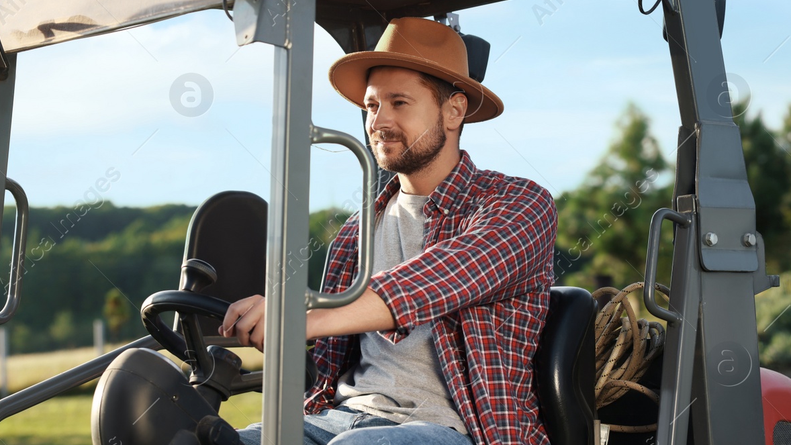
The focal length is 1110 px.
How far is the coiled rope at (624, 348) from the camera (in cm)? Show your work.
Opposite edges: (627, 285), (630, 433)
Actual size ≈ 36.2 cm
Apparent size = √((630 - 627)² + (433 - 285)²) = 148 px
Distance from the camera = focal length × actual size / apparent size = 1110 × 36.2 / 148 = 271.5 cm
